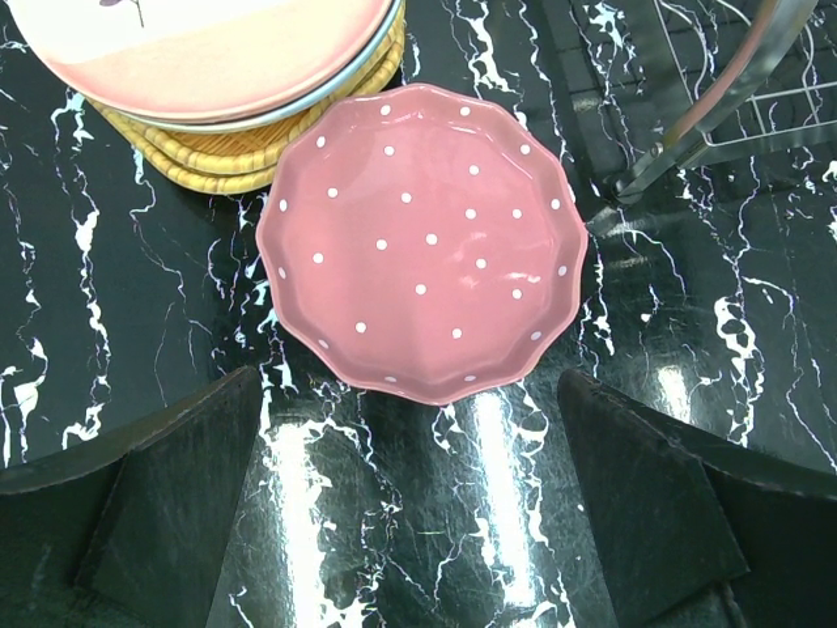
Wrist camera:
[request] Give the along-axis distance from the fingertip plane to the dish rack at (768, 107).
[reply] 286 millimeters.
[request] Test item: indicate whether the dish rack at (768, 107) is located left or right of the gripper.
[reply] Right.
[request] What's the distance from the claw tips to the pink dotted plate at (423, 236)?
[reply] 181 millimeters.
